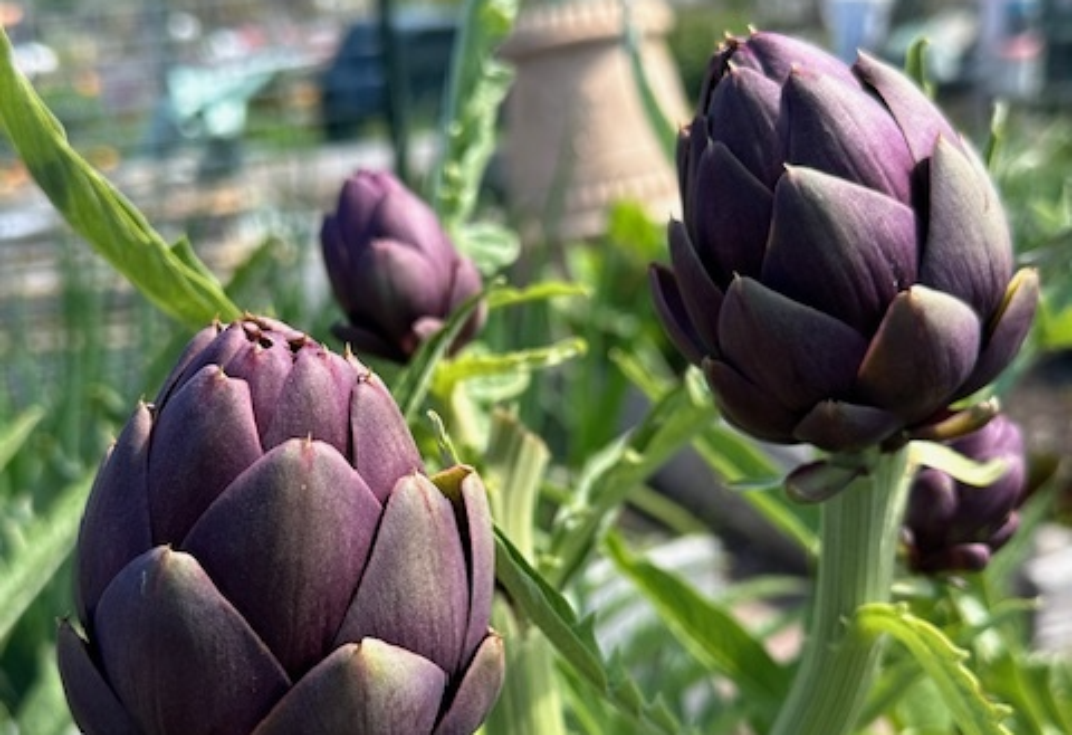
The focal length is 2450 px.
Estimate the camera's range to the sunlit leaf at (706, 628). (Unit: millimeters) Number only.
768
How wide do my fingers need to spread to hold the artichoke at (836, 251)? (Unit: millimeters) Number only.
87
Pick the nearer of the serrated green leaf at (624, 474) and the artichoke at (836, 251).
artichoke
